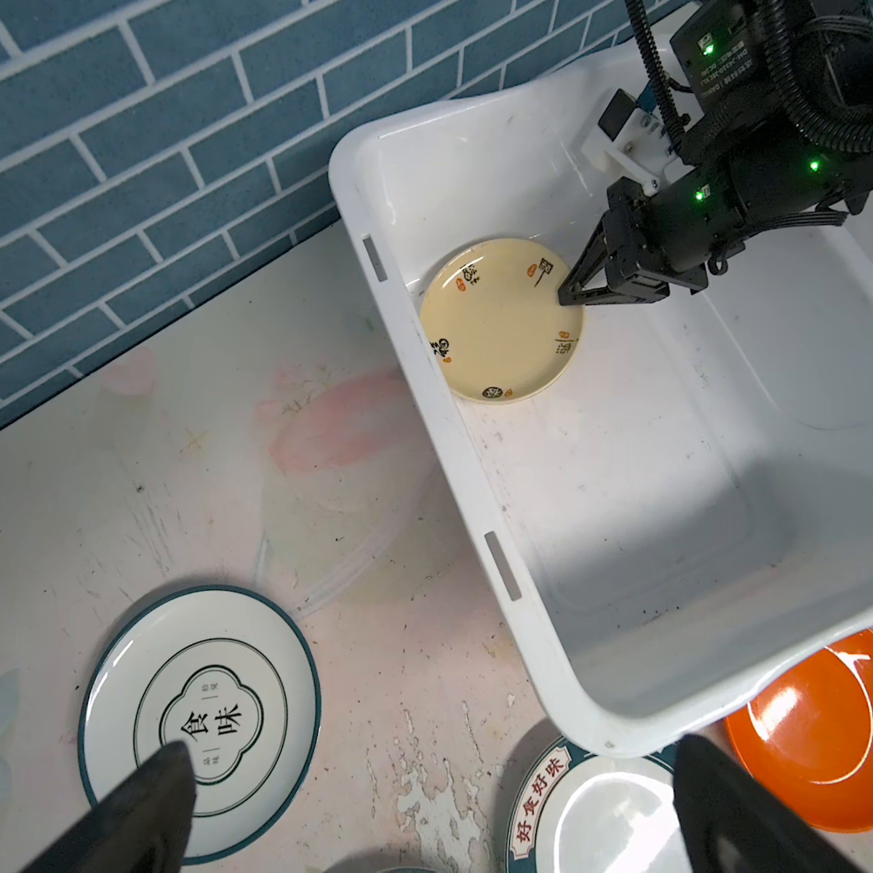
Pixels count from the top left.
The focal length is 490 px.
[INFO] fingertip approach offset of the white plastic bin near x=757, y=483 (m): 0.318
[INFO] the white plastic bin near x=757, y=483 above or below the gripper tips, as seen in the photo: above
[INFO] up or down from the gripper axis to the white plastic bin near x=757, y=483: down
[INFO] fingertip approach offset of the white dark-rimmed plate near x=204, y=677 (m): 0.222
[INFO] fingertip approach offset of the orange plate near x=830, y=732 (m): 0.194
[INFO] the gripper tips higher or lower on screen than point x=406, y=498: lower
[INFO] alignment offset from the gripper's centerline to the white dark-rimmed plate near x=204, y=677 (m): left 0.175, down 0.218
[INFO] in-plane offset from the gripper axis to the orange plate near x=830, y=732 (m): right 0.318, down 0.250
